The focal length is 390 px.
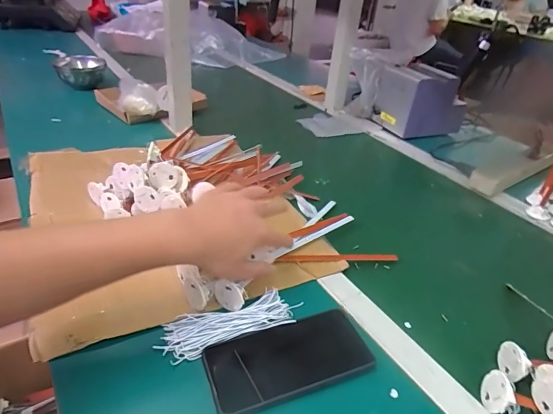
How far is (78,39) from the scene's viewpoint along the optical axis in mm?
1360

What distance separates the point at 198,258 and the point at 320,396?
17.5 cm

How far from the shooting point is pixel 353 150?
918 millimetres

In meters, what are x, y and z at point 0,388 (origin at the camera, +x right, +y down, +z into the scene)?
(-0.607, 0.398, 0.856)

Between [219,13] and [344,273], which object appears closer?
[344,273]

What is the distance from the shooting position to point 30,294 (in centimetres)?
30.8

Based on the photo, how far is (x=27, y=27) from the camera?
4.581 ft

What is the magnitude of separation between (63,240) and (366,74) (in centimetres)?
85.6

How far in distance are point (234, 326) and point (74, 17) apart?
5.443 feet

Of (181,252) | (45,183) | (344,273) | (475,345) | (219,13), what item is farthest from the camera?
(219,13)

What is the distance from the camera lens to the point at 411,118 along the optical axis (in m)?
0.890

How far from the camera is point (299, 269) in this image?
0.509m

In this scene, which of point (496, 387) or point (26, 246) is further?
point (496, 387)

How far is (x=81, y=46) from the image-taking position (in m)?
1.352

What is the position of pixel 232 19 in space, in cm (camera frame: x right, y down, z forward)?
(-18.1, -77.6, 160.7)

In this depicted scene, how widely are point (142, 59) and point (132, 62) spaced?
4.9cm

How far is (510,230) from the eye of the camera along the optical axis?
0.660m

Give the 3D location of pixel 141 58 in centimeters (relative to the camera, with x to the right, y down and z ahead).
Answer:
(-48.0, -52.9, 138.9)

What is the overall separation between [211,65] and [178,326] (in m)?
1.087

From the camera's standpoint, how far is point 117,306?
0.433 metres

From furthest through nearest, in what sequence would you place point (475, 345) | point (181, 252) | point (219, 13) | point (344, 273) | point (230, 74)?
point (219, 13) → point (230, 74) → point (344, 273) → point (475, 345) → point (181, 252)

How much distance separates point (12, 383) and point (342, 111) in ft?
3.360

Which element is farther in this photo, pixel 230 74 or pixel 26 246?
pixel 230 74
